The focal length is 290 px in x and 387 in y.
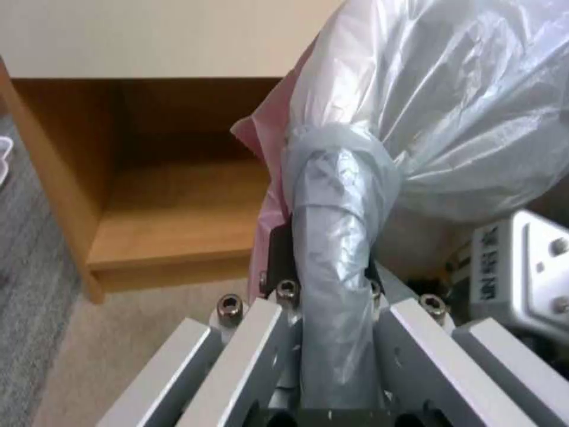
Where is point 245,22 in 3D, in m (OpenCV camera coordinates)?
(-0.040, -0.146, 0.297)

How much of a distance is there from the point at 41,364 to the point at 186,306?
20.2 centimetres

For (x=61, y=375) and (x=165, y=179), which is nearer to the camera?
(x=61, y=375)

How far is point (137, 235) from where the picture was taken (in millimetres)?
474

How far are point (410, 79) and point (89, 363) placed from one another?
1.607 feet

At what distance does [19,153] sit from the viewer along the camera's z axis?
70.3cm

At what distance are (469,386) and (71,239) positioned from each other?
1.582ft

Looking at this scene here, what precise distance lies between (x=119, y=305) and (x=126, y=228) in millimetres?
94

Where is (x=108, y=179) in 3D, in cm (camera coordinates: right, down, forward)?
(-31.6, -4.6, 52.4)

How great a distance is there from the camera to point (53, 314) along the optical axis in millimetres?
459

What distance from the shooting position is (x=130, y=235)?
0.474m

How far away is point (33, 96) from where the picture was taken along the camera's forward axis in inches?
12.97

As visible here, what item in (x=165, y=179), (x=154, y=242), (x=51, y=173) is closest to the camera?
(x=51, y=173)

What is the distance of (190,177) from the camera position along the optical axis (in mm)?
574

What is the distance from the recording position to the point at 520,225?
0.454 feet

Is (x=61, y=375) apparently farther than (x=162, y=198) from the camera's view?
No

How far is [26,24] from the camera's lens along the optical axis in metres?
0.268

